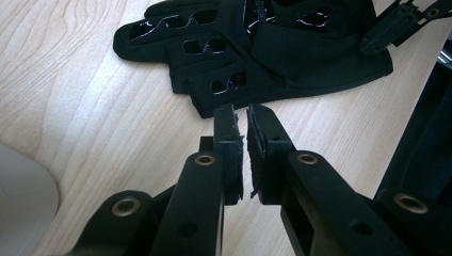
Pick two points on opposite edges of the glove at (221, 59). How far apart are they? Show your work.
True size ~ 22.4 cm
Opposite edges: (125, 59), (390, 59)
Apparent size = 390 - 125 = 265 px
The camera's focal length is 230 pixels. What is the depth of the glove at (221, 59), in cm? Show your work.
Distance = focal length * true size / apparent size = 230 * 22.4 / 265 = 19.4 cm
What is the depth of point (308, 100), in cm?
19.5
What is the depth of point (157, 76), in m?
0.18
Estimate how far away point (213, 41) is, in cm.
17.6
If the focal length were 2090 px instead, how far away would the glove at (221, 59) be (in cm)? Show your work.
Distance = focal length * true size / apparent size = 2090 * 22.4 / 265 = 176.7 cm
